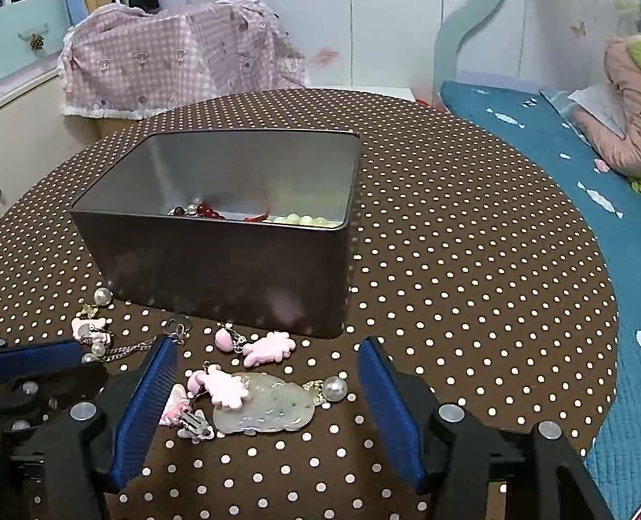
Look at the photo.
* **nearer the camera, the spot at pixel (367, 40) or the spot at pixel (358, 517):** The spot at pixel (358, 517)
* **the spot at pixel (403, 354) rearward offset from the spot at pixel (449, 424):** 9.5 cm
* **depth at the spot at pixel (465, 140):** 34.3 cm
* **camera proximity the spot at pixel (35, 377) vs the spot at pixel (552, 139):** The spot at pixel (35, 377)
